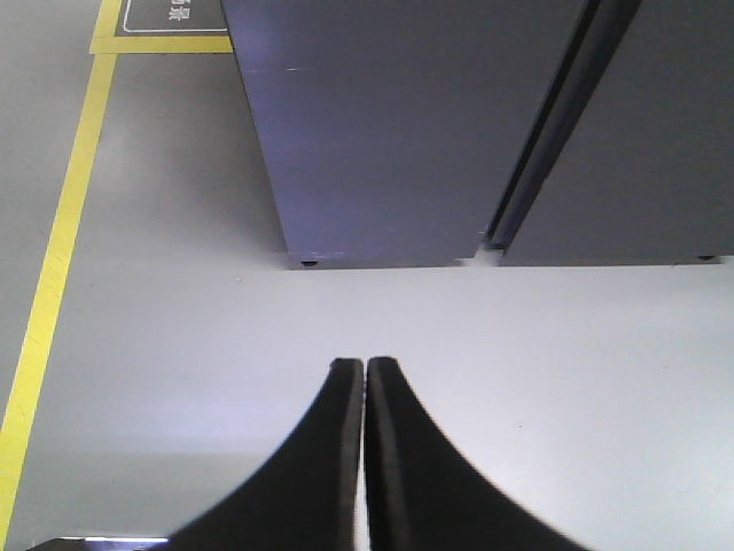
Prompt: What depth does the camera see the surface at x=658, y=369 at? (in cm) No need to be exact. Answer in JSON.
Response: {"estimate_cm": 106}

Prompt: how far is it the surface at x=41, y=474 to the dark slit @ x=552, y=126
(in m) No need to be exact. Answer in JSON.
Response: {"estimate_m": 1.03}

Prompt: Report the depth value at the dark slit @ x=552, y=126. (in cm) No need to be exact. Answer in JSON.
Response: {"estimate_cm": 78}

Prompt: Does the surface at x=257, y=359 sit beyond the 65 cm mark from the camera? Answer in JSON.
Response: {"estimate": true}

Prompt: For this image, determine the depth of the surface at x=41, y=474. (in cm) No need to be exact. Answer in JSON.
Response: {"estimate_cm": 101}

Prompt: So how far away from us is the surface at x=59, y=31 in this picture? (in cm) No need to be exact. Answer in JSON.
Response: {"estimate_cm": 145}

